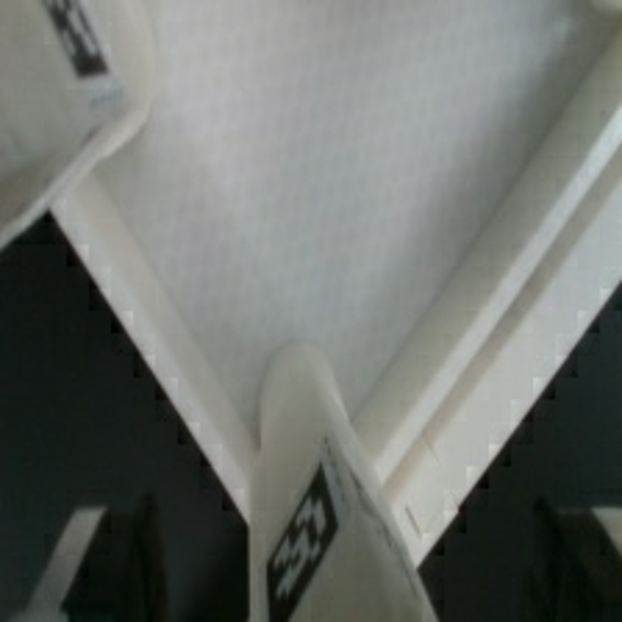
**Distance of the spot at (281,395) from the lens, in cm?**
16.3 centimeters

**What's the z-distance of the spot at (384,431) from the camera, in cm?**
17.3 centimeters

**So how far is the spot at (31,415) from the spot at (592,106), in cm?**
22.9 centimeters

